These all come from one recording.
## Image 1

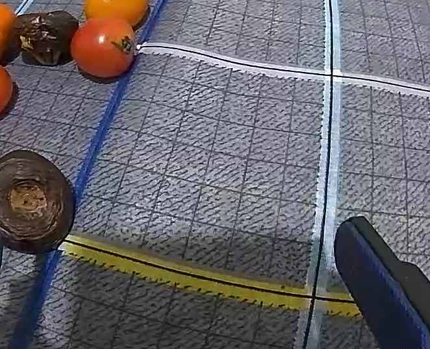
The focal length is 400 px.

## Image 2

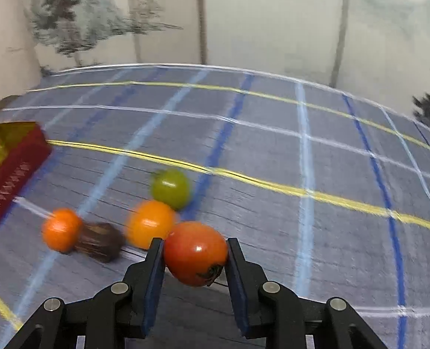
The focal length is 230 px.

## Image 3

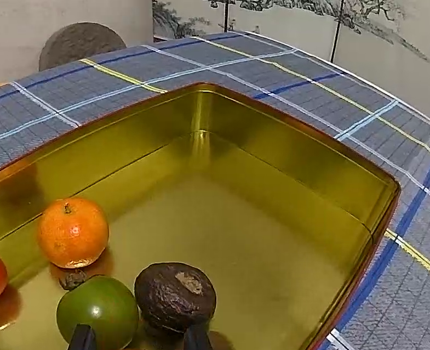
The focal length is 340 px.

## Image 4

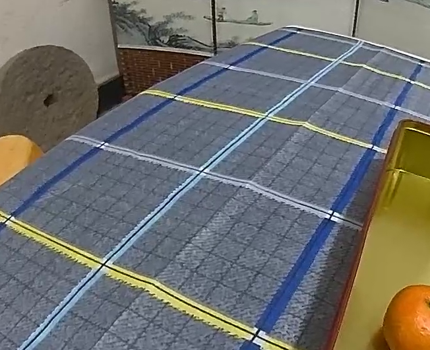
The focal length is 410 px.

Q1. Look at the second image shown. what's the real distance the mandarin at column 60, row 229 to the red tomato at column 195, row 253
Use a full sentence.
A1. A string stretched from the mandarin at column 60, row 229 to the red tomato at column 195, row 253 would measure 12.3 centimetres.

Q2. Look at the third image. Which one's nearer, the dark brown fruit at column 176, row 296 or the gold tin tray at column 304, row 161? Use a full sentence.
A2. Checking the dark brown fruit at column 176, row 296 against the gold tin tray at column 304, row 161, the one with less depth is the dark brown fruit.

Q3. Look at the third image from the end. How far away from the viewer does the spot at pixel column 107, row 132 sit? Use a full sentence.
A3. Along the camera's viewing axis, the spot at pixel column 107, row 132 is 29.4 centimetres out.

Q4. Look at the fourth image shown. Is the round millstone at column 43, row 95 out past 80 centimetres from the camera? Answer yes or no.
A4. yes

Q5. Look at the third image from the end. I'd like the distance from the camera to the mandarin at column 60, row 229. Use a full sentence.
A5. The mandarin at column 60, row 229 sits 14.6 centimetres from the camera.

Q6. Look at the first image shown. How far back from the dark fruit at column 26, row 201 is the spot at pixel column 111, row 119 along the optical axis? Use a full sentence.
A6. Behind the dark fruit at column 26, row 201, at a greater camera distance, sits the spot at pixel column 111, row 119, by 4.1 centimetres.

